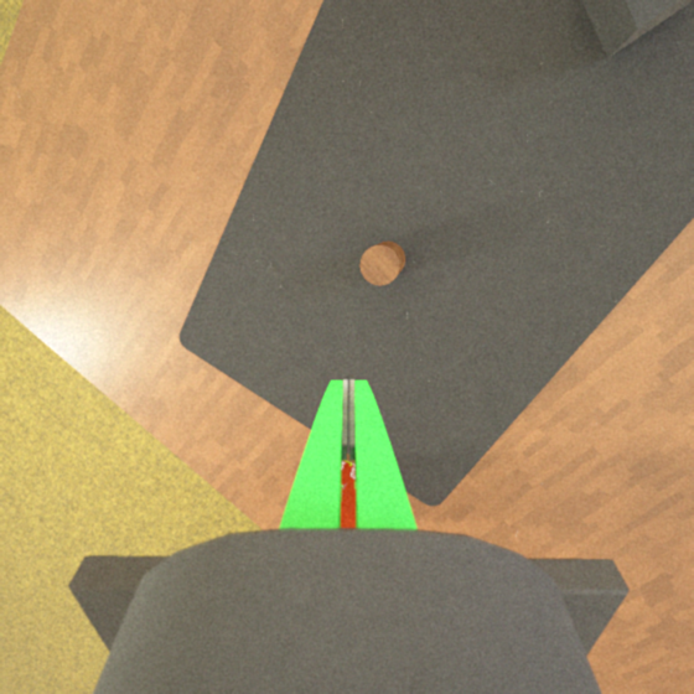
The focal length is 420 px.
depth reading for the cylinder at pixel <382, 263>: 29.7 centimetres
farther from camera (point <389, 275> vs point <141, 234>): Point <141, 234>
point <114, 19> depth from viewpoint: 33.2 centimetres
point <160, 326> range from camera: 40.7 centimetres
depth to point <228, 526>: 132.7 centimetres
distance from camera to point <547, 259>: 31.2 centimetres
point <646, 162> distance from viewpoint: 28.1 centimetres
